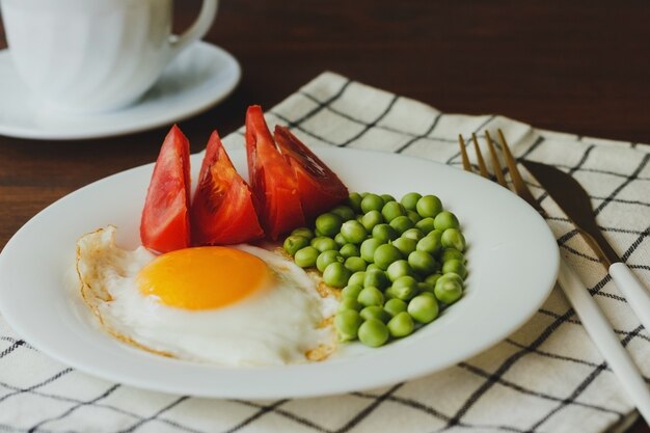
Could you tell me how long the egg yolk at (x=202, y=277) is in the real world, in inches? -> Best guess, 1.8 inches.
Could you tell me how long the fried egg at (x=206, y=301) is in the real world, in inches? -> Best guess, 3.5 inches.
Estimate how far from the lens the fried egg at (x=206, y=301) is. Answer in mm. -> 489 millimeters from the camera.
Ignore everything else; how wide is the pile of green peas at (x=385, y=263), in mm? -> It's about 67 millimeters across.
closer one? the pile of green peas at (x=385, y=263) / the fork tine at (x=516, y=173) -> Should be the pile of green peas.
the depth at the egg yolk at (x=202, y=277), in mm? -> 498 millimeters, roughly.
